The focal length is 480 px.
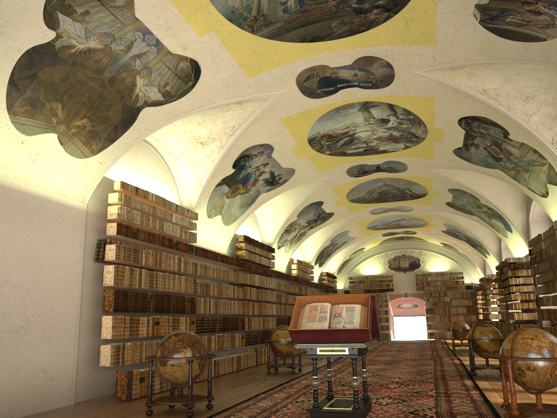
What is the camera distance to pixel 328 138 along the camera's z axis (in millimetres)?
15856

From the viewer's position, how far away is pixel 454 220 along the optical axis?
1041 inches

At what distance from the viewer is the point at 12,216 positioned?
8697 mm

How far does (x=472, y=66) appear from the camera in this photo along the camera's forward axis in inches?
422

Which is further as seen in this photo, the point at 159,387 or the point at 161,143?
the point at 161,143

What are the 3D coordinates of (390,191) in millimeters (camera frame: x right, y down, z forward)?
(5319, -1300, 22950)

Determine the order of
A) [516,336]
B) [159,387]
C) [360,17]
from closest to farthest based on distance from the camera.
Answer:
[516,336] → [360,17] → [159,387]

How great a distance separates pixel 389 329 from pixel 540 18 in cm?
3067

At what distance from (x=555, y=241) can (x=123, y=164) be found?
11177 mm

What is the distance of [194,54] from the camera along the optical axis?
9.98 metres

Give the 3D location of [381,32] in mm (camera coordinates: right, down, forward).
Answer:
(2161, -3891, 10111)

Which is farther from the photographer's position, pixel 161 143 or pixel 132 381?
pixel 161 143

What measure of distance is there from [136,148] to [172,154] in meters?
1.41

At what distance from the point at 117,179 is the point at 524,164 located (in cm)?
1128

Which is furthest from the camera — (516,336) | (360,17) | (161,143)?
(161,143)

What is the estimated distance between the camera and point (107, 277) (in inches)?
419

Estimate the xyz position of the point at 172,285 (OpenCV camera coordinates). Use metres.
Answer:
(-2.84, 1.78, 12.88)

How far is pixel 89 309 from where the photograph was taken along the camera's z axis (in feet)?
34.8

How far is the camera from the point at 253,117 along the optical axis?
13175mm

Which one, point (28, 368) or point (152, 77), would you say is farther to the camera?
point (152, 77)

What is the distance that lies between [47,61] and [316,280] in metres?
26.1

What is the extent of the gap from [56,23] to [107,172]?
14.3ft

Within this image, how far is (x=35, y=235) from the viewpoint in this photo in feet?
30.1
